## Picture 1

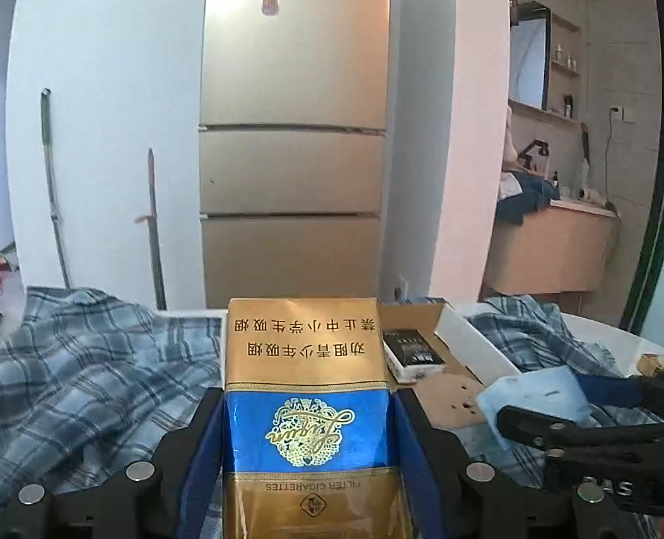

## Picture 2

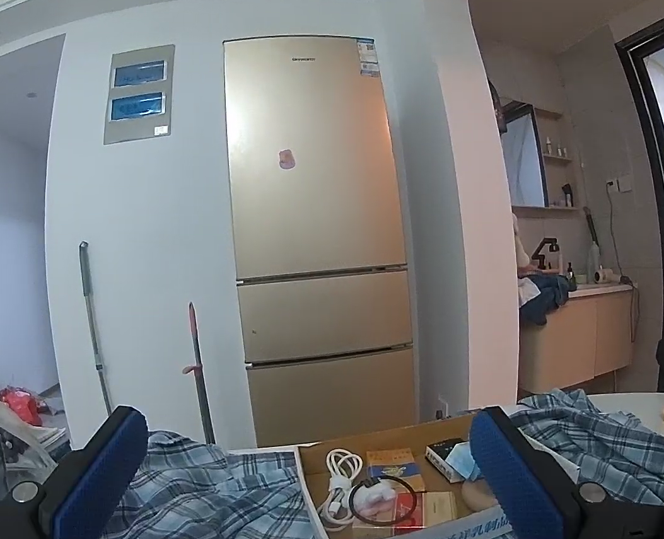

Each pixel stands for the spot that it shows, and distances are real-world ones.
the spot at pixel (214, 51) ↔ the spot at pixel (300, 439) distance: 67.6 inches.
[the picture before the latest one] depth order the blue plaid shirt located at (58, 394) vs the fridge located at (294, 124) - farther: The fridge.
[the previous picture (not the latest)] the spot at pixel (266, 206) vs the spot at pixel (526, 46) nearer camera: The spot at pixel (266, 206).
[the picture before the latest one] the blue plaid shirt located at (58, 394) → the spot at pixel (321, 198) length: 36.0 inches.
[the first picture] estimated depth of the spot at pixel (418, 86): 53.5 inches.
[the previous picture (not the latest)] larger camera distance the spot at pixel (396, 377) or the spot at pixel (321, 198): The spot at pixel (321, 198).
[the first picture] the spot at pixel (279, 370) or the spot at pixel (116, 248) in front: The spot at pixel (279, 370).
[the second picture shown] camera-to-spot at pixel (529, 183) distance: 76.4 inches.
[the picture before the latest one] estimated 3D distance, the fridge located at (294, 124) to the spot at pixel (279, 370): 38.7 inches.
